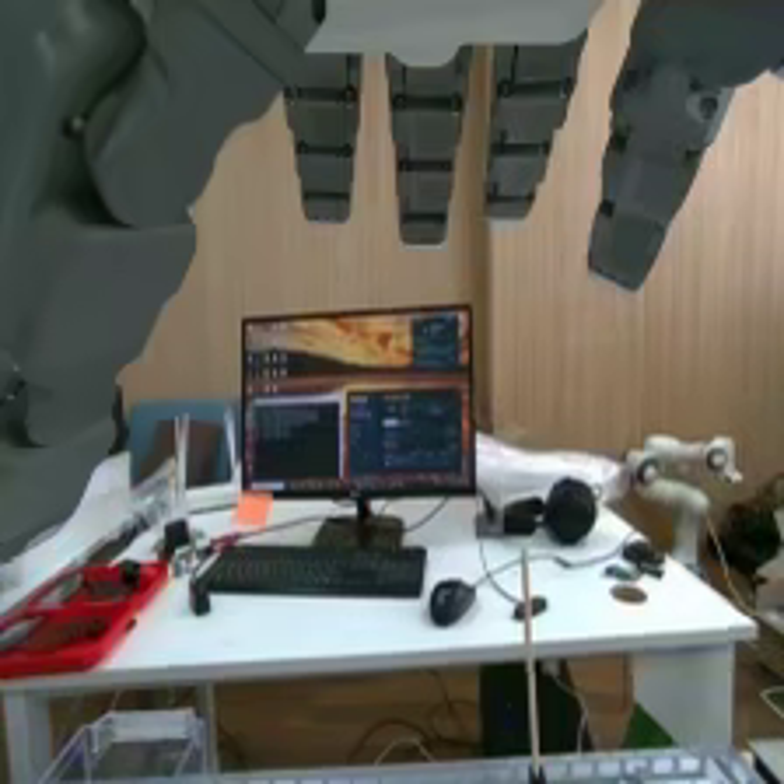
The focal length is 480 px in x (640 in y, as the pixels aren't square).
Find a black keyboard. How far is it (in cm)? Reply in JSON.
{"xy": [316, 572], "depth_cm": 91.2}
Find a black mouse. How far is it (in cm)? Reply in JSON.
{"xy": [449, 603], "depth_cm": 77.0}
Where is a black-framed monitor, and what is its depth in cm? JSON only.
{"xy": [358, 495], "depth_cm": 105.4}
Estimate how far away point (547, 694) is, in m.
1.063
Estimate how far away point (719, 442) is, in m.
2.331
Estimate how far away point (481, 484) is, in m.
1.097
